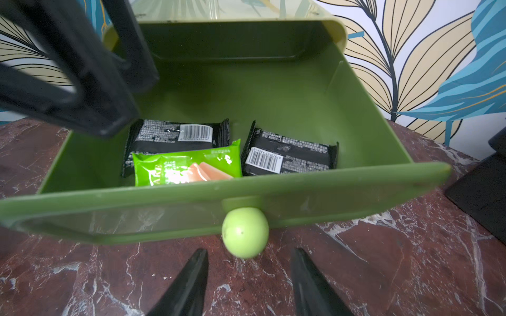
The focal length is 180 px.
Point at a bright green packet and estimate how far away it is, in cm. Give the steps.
Position in the image: (164, 168)
Opposite edges: (134, 169), (239, 158)
Apparent size = √((239 - 134)² + (169 - 158)²) = 106 px
Actual size ≈ 6.8 cm
Distance from the camera = focal length × actual size / apparent size = 180 × 6.8 / 106 = 11.5 cm
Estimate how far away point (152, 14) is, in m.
0.137
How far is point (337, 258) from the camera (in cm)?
23.7
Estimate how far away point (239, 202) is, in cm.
8.0
